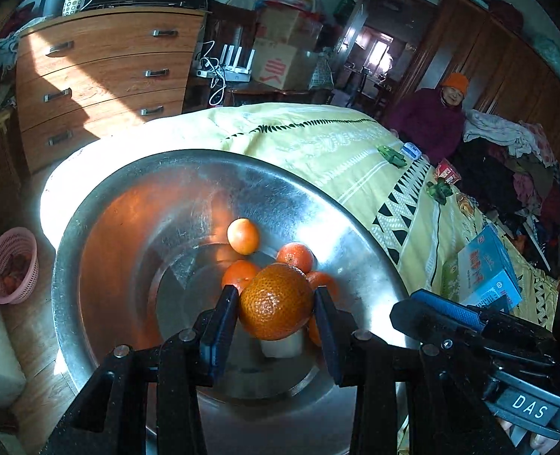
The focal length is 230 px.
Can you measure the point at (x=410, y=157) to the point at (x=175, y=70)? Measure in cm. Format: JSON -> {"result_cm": 109.2}
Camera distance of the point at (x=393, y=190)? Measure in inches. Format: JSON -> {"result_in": 20.9}
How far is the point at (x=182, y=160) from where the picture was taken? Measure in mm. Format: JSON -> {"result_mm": 188}
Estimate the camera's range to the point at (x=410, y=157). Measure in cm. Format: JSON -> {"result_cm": 87.5}
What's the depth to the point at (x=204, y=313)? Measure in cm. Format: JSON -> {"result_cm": 8.9}
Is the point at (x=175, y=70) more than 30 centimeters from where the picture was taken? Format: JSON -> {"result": true}
